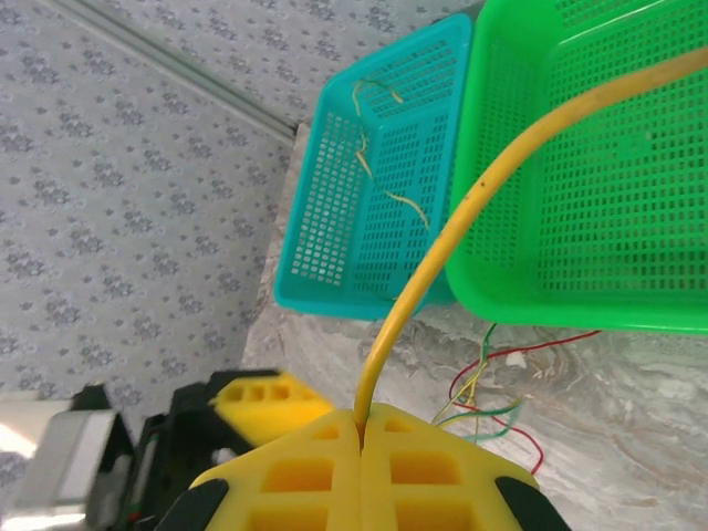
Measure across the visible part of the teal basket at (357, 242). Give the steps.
Physical size ≈ 35.5 cm
Edge pixels: (345, 316), (410, 35)
Size in the image = √((410 - 345)² + (316 - 35)²) = 288 px
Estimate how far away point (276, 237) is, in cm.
83.5
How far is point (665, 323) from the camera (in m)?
0.271
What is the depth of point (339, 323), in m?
0.636
